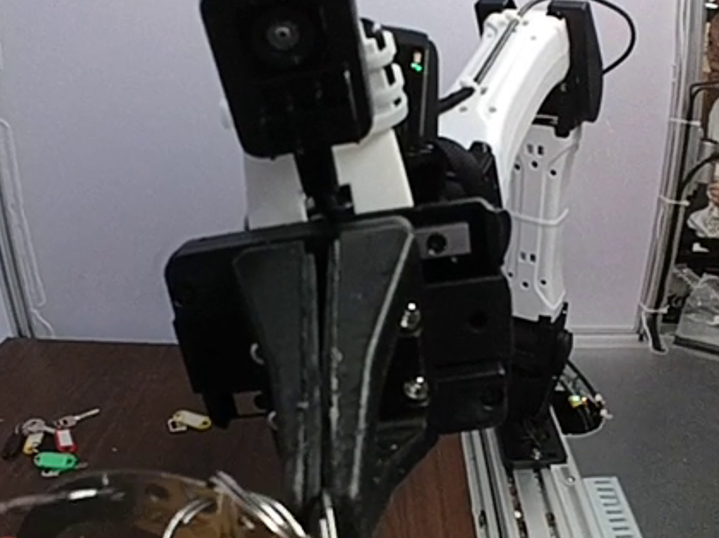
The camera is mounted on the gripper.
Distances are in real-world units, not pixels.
Can you estimate how far the spot at (711,233) is from the spot at (474,65)? Answer: Close to 46.9 inches.
distance the spot at (102,463) and the spot at (670,444) Answer: 25.1 inches or so.
Can you tell me which is farther away, the spot at (637,340) or the spot at (610,388)? Answer: The spot at (637,340) is further away.
How far does the camera sit from the spot at (474,65)? Answer: Approximately 14.6 inches.
Is the spot at (102,463) farther from the camera than the spot at (711,233), or is it the other way around? Answer: The farther one is the spot at (711,233).
